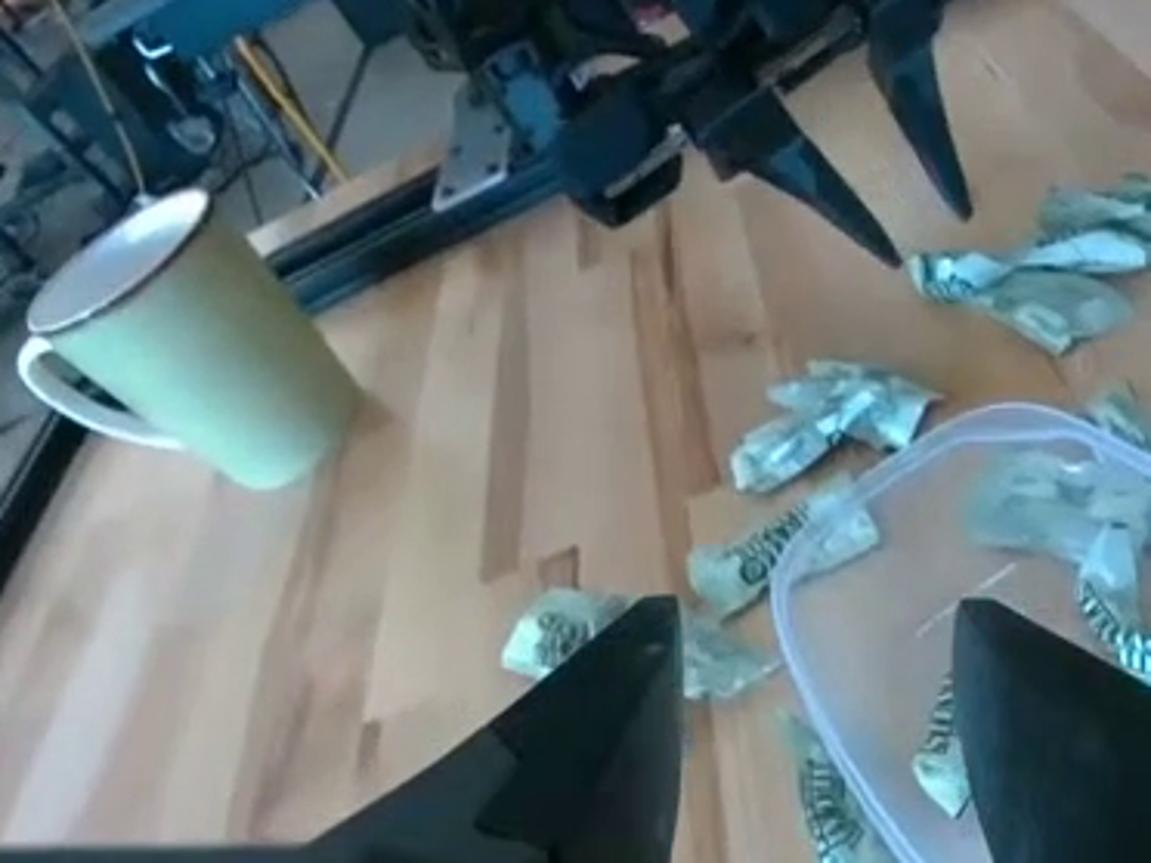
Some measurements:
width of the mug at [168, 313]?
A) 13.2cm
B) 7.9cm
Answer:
A)
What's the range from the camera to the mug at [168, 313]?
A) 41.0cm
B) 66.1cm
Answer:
A)
